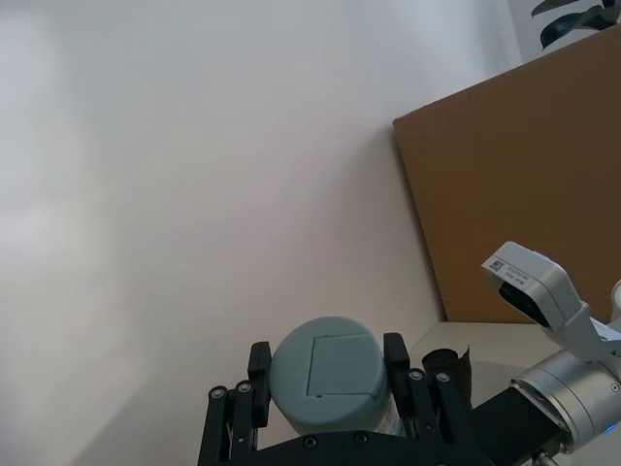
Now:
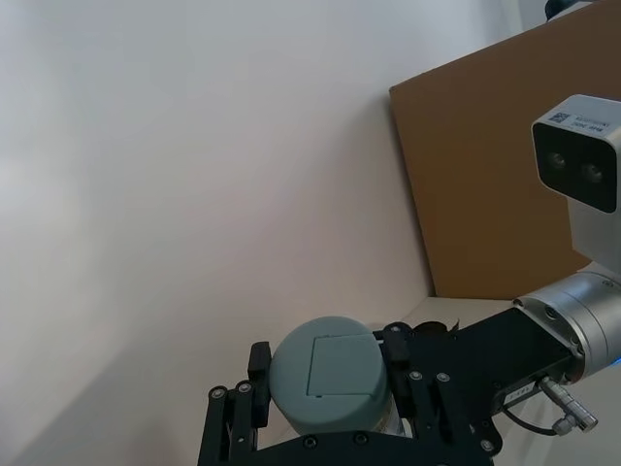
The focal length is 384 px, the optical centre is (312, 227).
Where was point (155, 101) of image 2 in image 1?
[174, 145]
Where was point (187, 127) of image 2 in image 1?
[203, 168]
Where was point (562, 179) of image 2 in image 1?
moved
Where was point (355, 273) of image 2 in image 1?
[366, 300]
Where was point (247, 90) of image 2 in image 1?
[259, 130]
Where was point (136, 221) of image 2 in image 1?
[157, 258]
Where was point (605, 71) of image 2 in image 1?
[598, 101]
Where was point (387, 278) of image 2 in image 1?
[398, 304]
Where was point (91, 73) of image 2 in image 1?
[117, 123]
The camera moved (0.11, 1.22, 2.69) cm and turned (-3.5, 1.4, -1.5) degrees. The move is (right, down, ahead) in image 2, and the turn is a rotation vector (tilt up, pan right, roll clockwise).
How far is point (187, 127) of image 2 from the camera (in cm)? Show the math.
Match in image 1: (203, 168)
Lens distortion: small
With the camera's turn undone = (203, 168) rotated by (3.5, -1.4, 1.5) degrees = (193, 140)
Shift in y = 140 - 127 = 13 px
Pixels from centre = 140 - 227 = -87 px
Depth = (focal length * move down - pixels from centre * move ahead) / shift = (384 * 1.22 - (-87) * 2.69) / 13 = (468.48 - (-234.03)) / 13 = 702.51 / 13 = 54.0 cm
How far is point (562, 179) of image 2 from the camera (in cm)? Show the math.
Match in image 1: it moved, so can't triangulate
Depth by eye ≈ 19.7 cm
